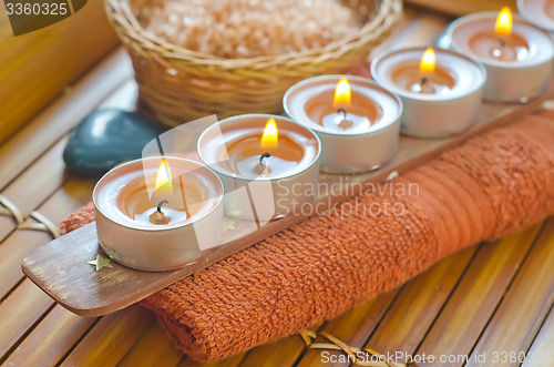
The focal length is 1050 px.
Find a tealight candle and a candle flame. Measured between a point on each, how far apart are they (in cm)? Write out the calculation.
Tealight candle: pixel (158, 212), depth ≈ 32.2 cm
Candle flame: pixel (164, 177), depth ≈ 32.4 cm
Gap across the image ≈ 1.1 cm
Depth gap = 32.4 − 32.2 = 0.2 cm
Total distance = √(gap across the image² + depth gap²) = √(1.1² + 0.2²) = 1.1 cm
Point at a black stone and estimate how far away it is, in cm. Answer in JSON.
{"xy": [108, 140], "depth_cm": 38.6}
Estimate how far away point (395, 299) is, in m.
0.353
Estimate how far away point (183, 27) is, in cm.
40.1
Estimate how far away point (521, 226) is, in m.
0.375
